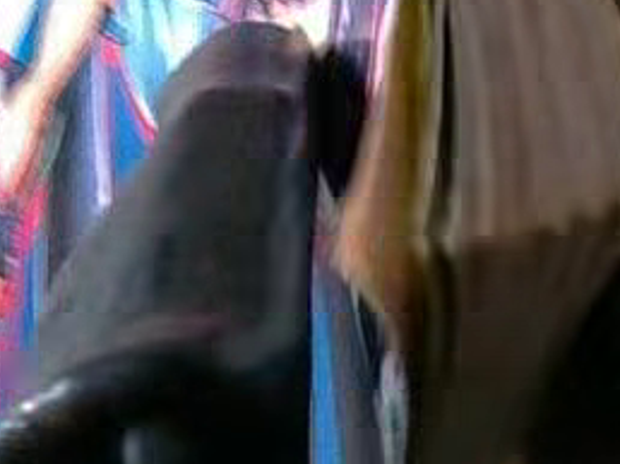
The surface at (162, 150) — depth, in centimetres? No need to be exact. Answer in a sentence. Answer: From where the picture was taken, the surface at (162, 150) is about 7 centimetres away.
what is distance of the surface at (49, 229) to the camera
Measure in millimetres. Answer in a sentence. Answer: Seen from the camera, the surface at (49, 229) lies at a depth of 174 millimetres.
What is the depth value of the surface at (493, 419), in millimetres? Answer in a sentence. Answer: The surface at (493, 419) has a depth from the camera of 67 millimetres.
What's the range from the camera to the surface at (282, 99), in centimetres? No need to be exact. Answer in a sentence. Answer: The distance between the lens and the surface at (282, 99) is 8 centimetres.
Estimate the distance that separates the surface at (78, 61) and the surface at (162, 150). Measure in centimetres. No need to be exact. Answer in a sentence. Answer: The distance of the surface at (78, 61) from the surface at (162, 150) is about 10 centimetres.
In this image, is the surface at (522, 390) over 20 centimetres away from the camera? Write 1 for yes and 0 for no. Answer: 0
